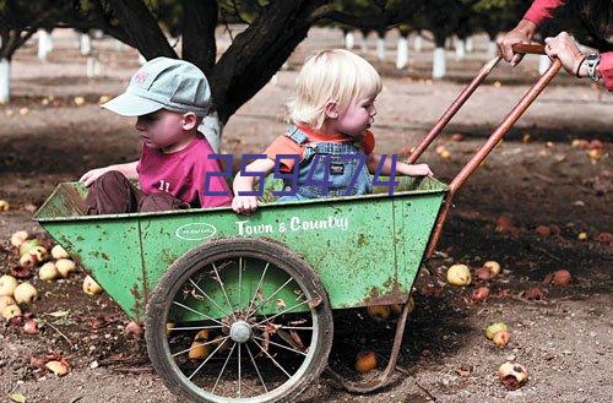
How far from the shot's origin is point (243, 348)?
14.5 feet

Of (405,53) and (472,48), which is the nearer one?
(405,53)

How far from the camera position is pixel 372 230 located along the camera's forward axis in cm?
362

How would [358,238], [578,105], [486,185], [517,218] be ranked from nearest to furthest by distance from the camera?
[358,238], [517,218], [486,185], [578,105]

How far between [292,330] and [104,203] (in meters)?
0.96

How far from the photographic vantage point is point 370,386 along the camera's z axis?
3907 millimetres

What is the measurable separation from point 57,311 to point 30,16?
14258mm

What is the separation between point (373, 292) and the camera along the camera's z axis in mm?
3718

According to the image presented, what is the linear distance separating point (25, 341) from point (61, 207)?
965 millimetres

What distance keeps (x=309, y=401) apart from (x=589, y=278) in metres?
2.62

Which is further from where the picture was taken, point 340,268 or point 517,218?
point 517,218

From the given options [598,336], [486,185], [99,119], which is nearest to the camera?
[598,336]

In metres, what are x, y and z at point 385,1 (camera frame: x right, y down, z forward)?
(0.50, -1.26, 5.71)

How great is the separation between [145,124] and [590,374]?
2.31 m

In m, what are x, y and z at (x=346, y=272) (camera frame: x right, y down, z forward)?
(0.16, 0.29, 3.68)

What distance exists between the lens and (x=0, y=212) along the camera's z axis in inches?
294

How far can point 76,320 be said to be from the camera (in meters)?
5.03

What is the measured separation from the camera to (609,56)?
3.57 metres

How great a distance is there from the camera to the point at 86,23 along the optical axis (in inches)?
263

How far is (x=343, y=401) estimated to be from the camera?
391 cm

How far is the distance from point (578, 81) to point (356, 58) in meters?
22.0

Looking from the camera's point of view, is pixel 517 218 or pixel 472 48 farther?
pixel 472 48

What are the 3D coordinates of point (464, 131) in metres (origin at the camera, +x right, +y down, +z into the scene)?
(2.30, -1.02, 13.26)
